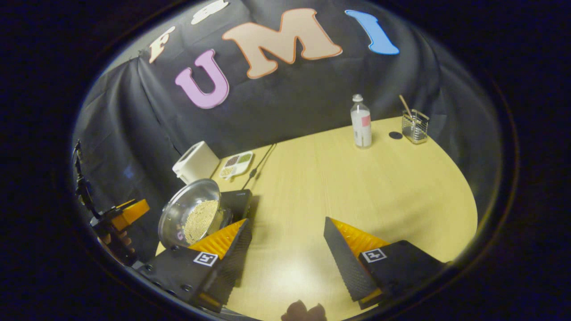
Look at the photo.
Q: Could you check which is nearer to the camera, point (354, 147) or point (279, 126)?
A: Point (354, 147)
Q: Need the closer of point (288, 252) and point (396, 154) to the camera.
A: Point (288, 252)
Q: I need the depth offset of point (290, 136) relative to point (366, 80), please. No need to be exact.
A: 253 mm
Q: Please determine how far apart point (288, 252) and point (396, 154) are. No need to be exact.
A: 438 mm
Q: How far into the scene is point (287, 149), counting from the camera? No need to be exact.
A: 610 mm
